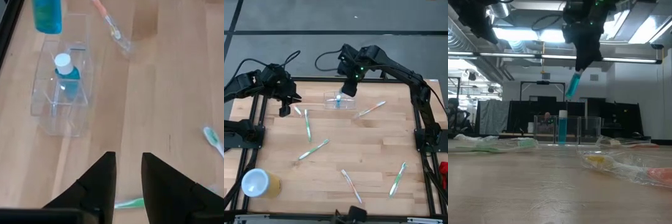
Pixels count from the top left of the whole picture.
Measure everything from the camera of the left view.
The white-capped blue tube located at x=66, y=70 appears at a camera distance of 0.328 m.
Seen from the camera, the surface at x=5, y=32 lies at a depth of 0.465 m.
The distance from the camera to the surface at x=165, y=68 is 0.426 m.
